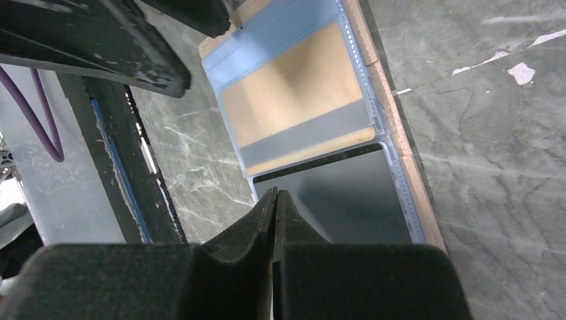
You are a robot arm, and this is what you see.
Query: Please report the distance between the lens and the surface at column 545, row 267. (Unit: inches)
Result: It's roughly 4.4 inches from the lens.
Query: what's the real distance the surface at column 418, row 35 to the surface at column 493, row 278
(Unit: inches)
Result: Estimated: 4.2 inches.
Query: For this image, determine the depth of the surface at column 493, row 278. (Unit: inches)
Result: 4.9 inches from the camera.
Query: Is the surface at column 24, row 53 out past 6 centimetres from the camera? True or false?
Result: true
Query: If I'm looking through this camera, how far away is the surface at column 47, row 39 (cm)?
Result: I'd say 9.8 centimetres.
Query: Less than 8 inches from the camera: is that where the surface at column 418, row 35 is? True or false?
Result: true
